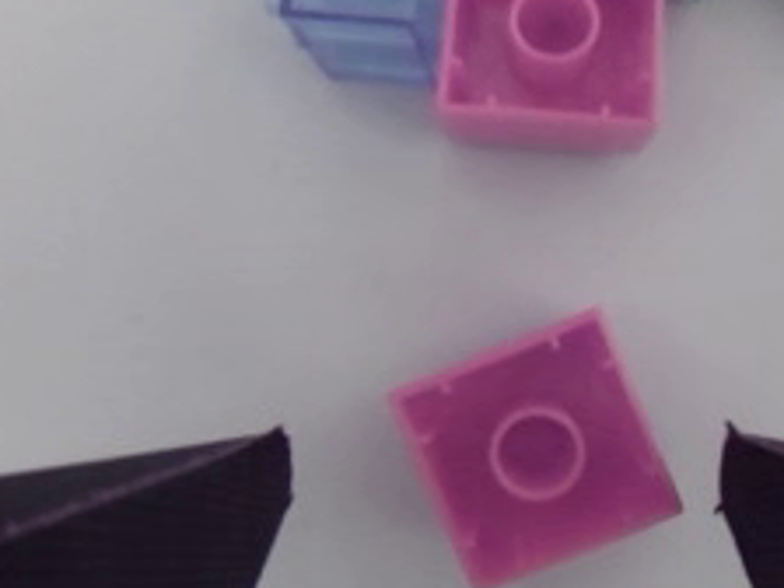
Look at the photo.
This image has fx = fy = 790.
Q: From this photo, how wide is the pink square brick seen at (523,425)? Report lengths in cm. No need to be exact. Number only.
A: 3
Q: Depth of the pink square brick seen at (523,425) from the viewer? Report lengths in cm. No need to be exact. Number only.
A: 11
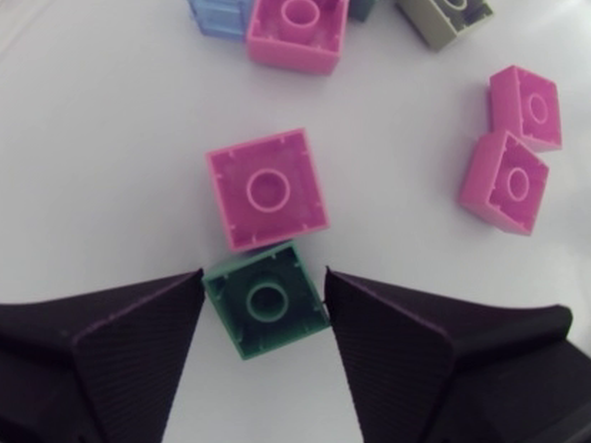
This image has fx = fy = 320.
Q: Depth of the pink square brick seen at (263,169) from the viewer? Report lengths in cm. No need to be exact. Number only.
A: 10
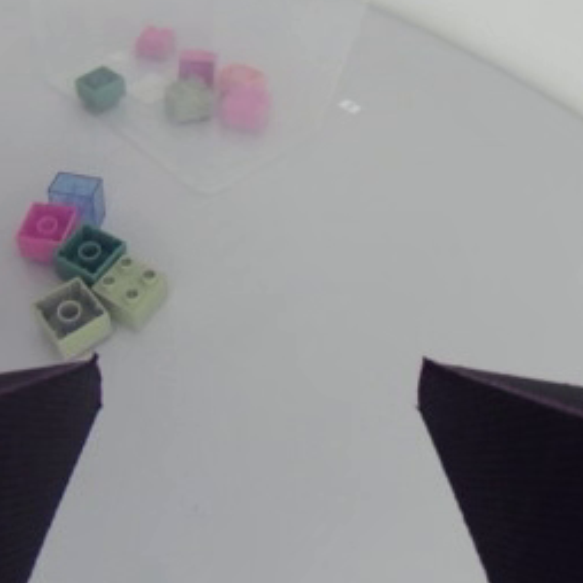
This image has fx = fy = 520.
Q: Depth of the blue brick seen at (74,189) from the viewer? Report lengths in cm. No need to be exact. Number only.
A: 31
